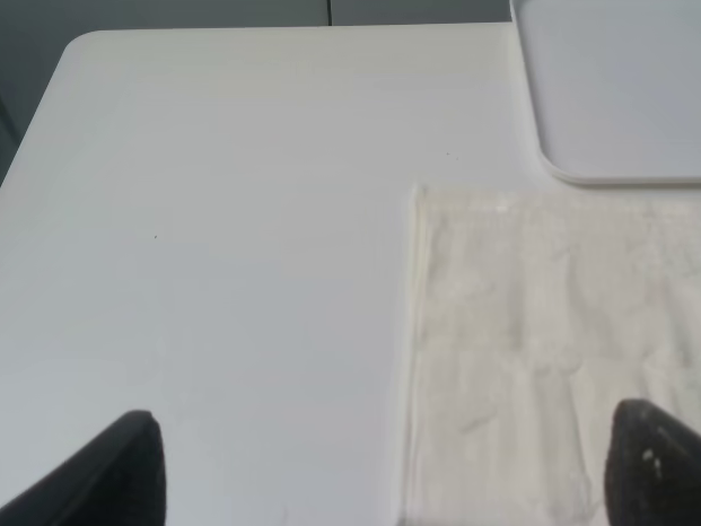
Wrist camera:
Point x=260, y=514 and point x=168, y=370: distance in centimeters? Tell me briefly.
Around 10.7 cm, point to point.
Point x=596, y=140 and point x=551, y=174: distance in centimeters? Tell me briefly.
Around 5.5 cm, point to point.
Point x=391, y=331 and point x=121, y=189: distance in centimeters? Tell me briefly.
Around 23.7 cm, point to point.
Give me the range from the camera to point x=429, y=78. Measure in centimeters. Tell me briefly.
Somewhere near 59.2 cm.
